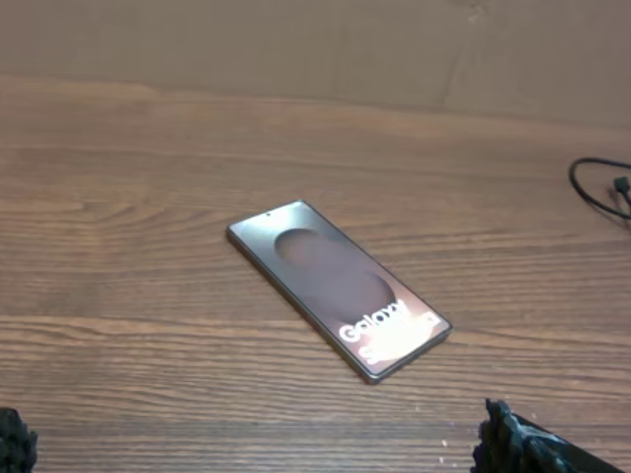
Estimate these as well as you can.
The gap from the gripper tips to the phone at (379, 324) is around 23 cm.
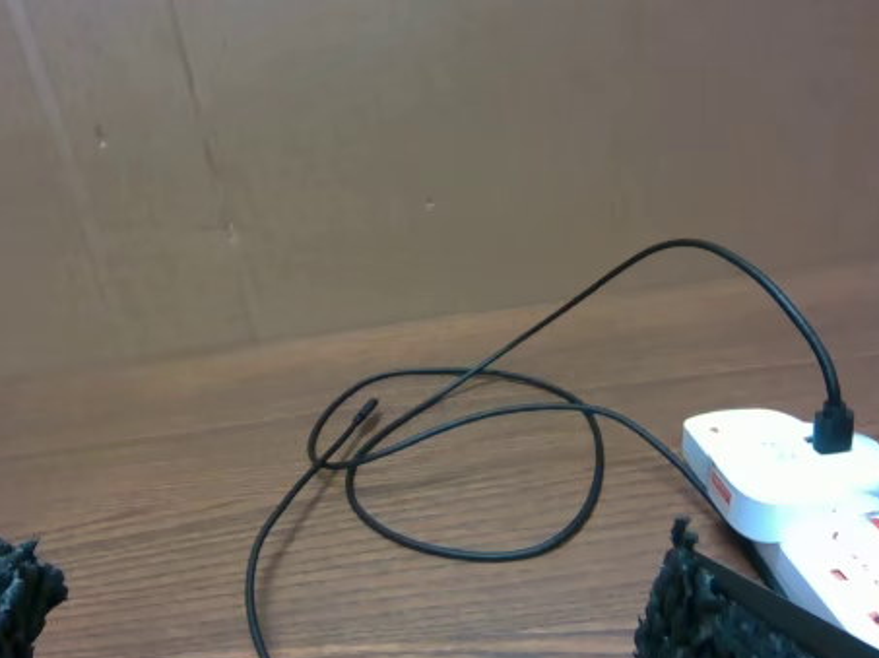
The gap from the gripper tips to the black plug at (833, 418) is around 28 cm.
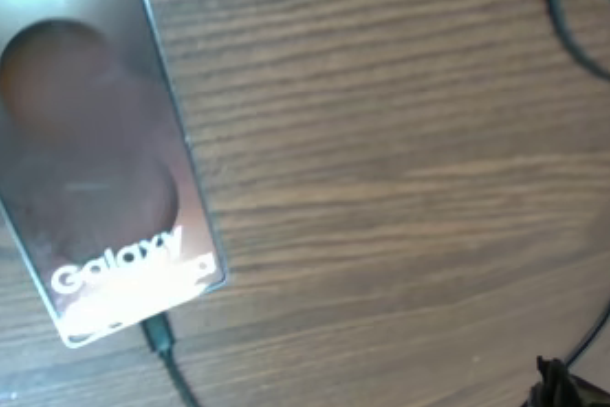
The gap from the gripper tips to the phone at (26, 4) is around 17 cm.
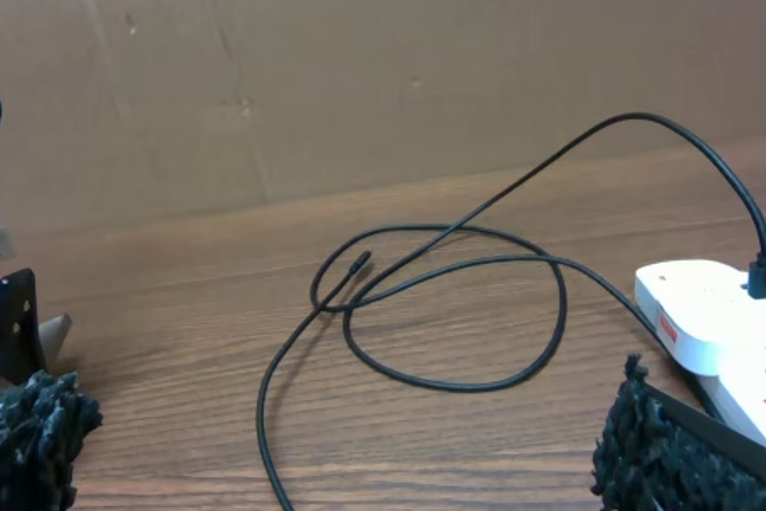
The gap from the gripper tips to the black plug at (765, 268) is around 28 cm.
